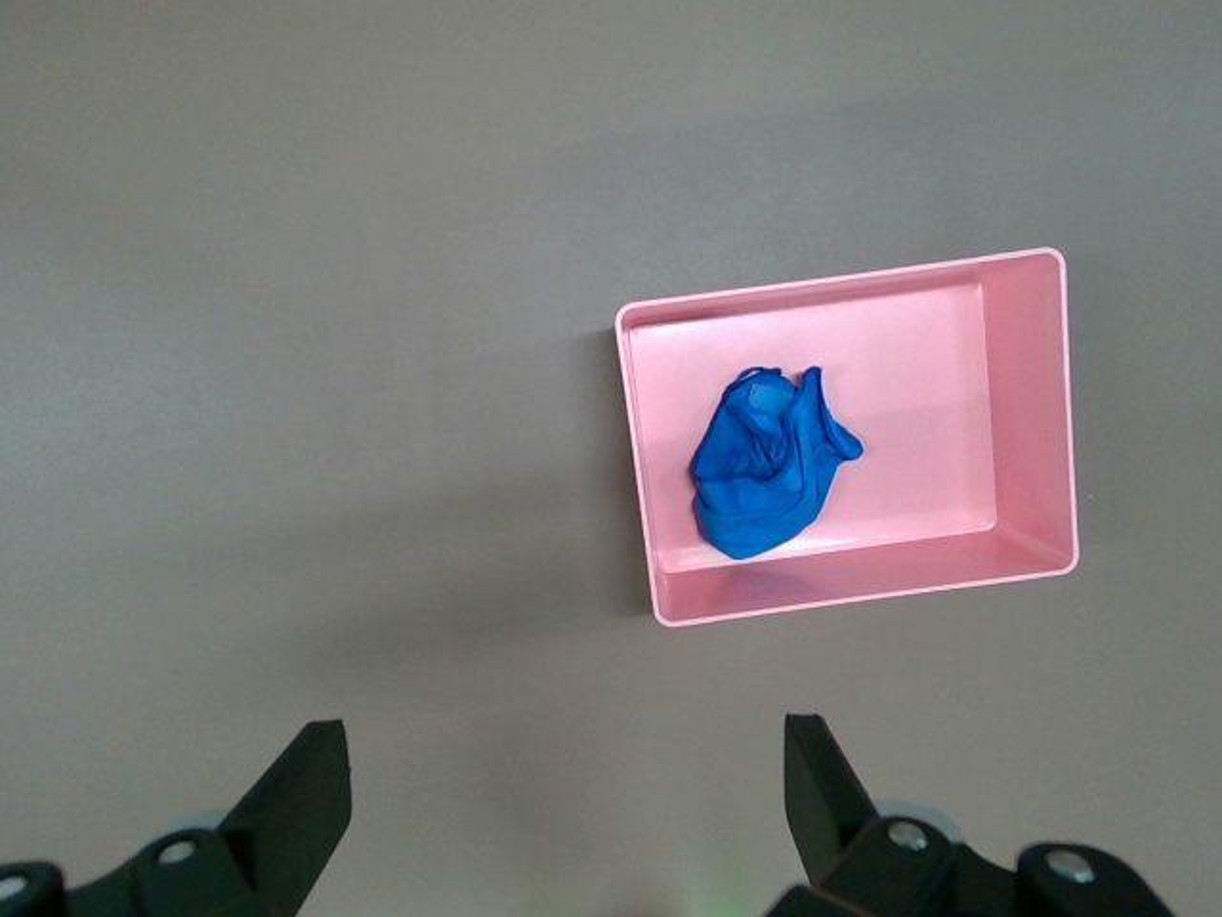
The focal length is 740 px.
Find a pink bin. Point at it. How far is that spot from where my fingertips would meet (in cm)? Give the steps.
Where the fingertips would meet: at (566, 730), depth ≈ 16.4 cm
Pink bin: at (944, 358), depth ≈ 62.2 cm
Forward = object depth - fingertip depth = 62.2 - 16.4 = 45.8 cm
Right of the fingertips ≈ 28.8 cm
Down from the fingertips ≈ -14.7 cm
Straight-line distance = √(forward² + right² + down²) = √(45.8² + 28.8² + (-14.7)²) = 56.1 cm
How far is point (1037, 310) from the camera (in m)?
0.55
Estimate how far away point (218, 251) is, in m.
0.61
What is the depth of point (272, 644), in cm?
66.3
